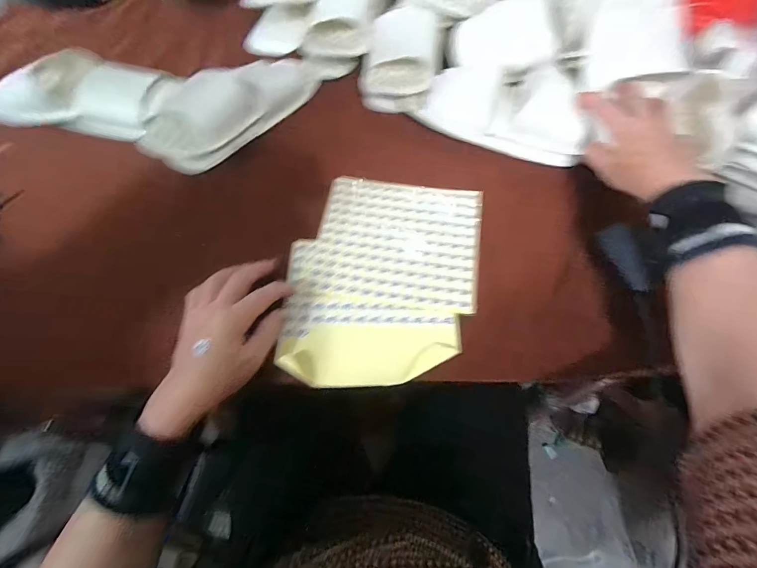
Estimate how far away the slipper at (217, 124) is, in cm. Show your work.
Edges: (151, 157), (293, 59)
Actual size parallel to the image plane ~ 21.6 cm
Size in the image = sqrt((293 - 151)**2 + (157 - 59)**2) = 173 px
Focal length ~ 360 px
Distance from the camera = focal length * actual size / size in the image = 360 * 21.6 / 173 = 44.9 cm
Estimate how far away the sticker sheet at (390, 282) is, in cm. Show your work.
Edges: (377, 181), (377, 387)
Actual size parallel to the image plane ~ 21.4 cm
Size in the image = 387 - 181 = 206 px
Distance from the camera = focal length * actual size / size in the image = 360 * 21.4 / 206 = 37.4 cm
